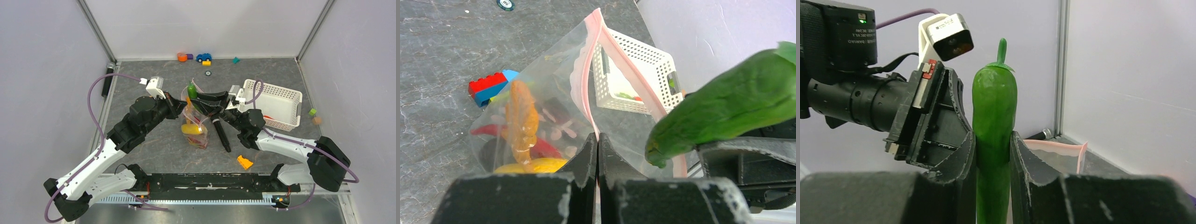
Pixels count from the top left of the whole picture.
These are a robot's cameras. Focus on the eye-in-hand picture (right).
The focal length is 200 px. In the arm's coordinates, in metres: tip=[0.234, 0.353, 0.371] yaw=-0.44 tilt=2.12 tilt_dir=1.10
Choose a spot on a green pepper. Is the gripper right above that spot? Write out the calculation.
Green pepper: pixel (994, 98)
Going straight down, the gripper lands at: (994, 135)
Offset right in the image: about 0.001 m
Offset up in the image: about -0.019 m, ignoring height (the point only appears above the landing spot because of the viewpoint)
Image right, in the arm's axes = (cos(yaw), sin(yaw)) = (cos(-0.44), sin(-0.44)) = (0.905, -0.426)
Image up, in the arm's axes = (-sin(yaw), cos(yaw)) = (0.426, 0.905)
Move = offset right * image right + offset up * image up = 0.001 * (0.905, -0.426) + (-0.019) * (0.426, 0.905) = (-0.007, -0.018) m
Goal = tip + move = (0.234, 0.353) + (-0.007, -0.018) = (0.227, 0.335) m
Distance to move = sqrt((-0.007)^2 + (-0.018)^2) = 0.019 m
Lined up (within 0.02 m)? 0.019 < 0.02, so yes
